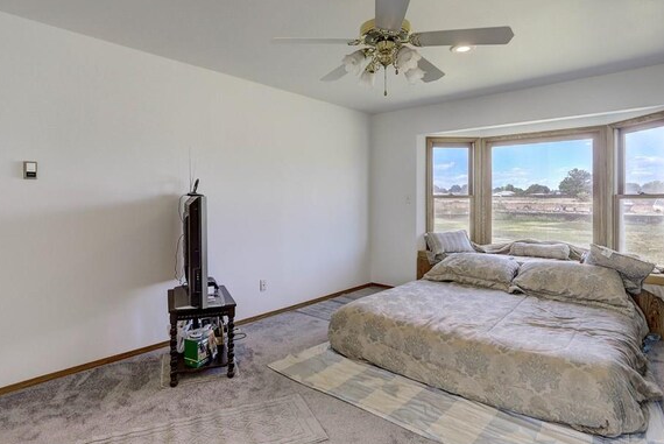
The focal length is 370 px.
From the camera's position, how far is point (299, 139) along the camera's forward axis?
4.30 metres

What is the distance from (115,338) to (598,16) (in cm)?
410

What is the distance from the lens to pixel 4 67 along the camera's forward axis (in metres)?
2.38

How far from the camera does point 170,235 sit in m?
3.20

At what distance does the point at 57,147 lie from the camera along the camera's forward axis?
2609 millimetres

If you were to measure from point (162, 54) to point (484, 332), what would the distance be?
3.22 metres

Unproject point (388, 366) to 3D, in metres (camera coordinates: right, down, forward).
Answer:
(0.41, 1.04, 2.70)

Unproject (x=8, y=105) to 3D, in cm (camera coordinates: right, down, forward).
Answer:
(-210, -76, 240)

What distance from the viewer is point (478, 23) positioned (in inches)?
97.5

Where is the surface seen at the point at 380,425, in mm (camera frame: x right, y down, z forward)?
(270, 1141, 2103)

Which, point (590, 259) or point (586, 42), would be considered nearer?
point (586, 42)

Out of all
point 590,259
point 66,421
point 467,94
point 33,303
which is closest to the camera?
point 66,421

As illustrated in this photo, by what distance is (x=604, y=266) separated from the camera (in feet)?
10.9

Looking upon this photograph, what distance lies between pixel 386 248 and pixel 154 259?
3.07m

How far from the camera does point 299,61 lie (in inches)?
125

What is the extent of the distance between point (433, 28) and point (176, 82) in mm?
2127

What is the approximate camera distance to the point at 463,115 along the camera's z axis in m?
4.45

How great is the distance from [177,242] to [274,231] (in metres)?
1.10

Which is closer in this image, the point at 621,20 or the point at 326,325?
the point at 621,20

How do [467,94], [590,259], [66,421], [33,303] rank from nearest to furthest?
1. [66,421]
2. [33,303]
3. [590,259]
4. [467,94]

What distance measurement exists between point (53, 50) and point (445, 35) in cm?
260

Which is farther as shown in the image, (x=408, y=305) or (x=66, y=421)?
(x=408, y=305)

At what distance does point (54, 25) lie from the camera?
2.53m
